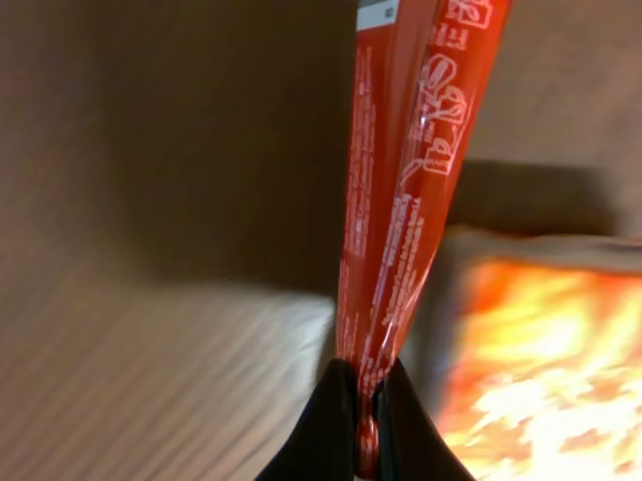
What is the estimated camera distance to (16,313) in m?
0.119

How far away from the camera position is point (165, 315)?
0.118m

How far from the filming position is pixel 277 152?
104mm

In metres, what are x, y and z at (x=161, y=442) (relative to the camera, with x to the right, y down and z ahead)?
(-0.046, 0.058, 0.129)

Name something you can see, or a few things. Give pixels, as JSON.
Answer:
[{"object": "thin red packet", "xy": [411, 174]}, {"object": "orange box", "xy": [563, 361]}]

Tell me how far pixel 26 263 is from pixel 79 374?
3.3cm

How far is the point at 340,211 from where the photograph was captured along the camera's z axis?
108 mm

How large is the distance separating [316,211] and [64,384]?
84 millimetres

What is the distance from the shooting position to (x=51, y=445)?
0.427 feet

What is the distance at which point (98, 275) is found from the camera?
4.53 inches

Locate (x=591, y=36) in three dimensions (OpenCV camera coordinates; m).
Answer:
(0.063, -0.047, 0.094)

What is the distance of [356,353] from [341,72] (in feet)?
0.204

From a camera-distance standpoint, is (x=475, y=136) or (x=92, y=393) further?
(x=92, y=393)

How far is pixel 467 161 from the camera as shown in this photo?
103 millimetres

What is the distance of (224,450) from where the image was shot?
0.424 ft

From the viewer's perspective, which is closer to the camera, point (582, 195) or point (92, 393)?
point (582, 195)

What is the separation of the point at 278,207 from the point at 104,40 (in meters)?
0.053
